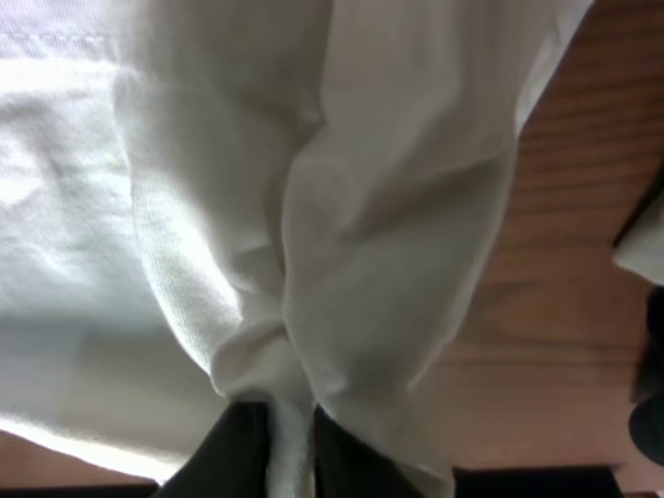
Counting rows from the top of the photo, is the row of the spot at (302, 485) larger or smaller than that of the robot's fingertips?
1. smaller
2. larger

2

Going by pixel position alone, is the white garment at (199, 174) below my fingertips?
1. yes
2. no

2

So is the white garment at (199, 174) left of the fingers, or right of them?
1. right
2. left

2

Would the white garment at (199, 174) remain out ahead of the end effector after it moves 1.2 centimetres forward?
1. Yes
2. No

1

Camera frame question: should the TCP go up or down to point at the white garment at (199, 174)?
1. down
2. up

2

